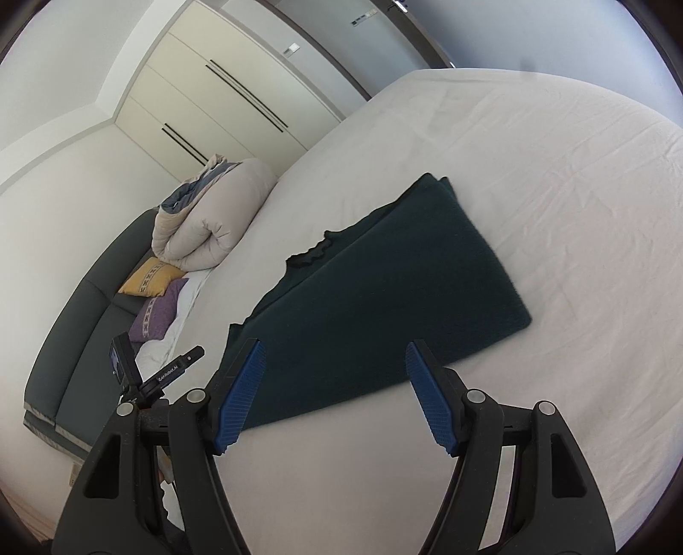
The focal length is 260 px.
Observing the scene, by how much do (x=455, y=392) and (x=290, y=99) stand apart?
2532 mm

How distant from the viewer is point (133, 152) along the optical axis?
182.9cm

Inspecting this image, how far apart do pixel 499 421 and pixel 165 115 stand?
298.0cm

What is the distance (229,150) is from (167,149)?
0.700m

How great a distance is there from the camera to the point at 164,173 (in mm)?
2101

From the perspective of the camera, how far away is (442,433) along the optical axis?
0.070m

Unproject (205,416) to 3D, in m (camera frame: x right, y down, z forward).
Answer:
(-0.043, 0.044, 0.068)

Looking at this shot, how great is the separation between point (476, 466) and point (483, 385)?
0.354ft

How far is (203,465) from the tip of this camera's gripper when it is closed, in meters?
0.090

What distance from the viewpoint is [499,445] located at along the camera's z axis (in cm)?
5.2

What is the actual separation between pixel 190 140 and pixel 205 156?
241 mm

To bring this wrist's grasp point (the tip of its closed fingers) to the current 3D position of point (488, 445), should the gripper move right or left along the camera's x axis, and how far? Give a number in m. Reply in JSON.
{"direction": "right", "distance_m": 0.040}

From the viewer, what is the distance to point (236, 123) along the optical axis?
78.96 inches

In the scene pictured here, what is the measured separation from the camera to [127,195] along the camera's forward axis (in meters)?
1.679

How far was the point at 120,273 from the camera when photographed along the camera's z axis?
1305 millimetres

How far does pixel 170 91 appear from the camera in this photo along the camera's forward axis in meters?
1.644

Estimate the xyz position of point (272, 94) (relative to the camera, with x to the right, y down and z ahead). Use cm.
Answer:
(-59.7, -167.4, 188.6)

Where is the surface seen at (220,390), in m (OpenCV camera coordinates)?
(-0.040, 0.038, 0.078)

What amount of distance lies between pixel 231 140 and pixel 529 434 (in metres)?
2.695

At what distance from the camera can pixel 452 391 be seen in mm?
78
